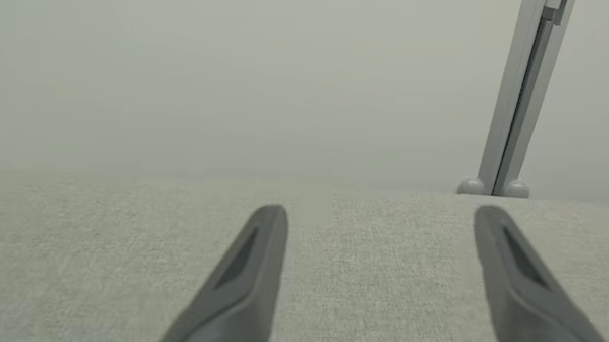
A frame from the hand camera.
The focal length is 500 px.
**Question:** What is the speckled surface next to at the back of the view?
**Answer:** a plain pale wall or panel

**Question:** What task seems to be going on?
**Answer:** none clear; the gripper is open and empty

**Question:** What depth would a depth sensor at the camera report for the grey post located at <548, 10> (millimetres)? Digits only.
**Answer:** 599

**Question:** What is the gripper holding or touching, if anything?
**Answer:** nothing

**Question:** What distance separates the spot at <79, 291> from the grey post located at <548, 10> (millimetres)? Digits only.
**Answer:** 601

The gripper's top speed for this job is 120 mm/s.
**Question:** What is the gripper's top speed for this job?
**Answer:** 120 mm/s

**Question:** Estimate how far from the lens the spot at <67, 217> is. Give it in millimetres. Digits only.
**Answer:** 347

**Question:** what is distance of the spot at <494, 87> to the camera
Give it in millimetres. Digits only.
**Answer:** 635

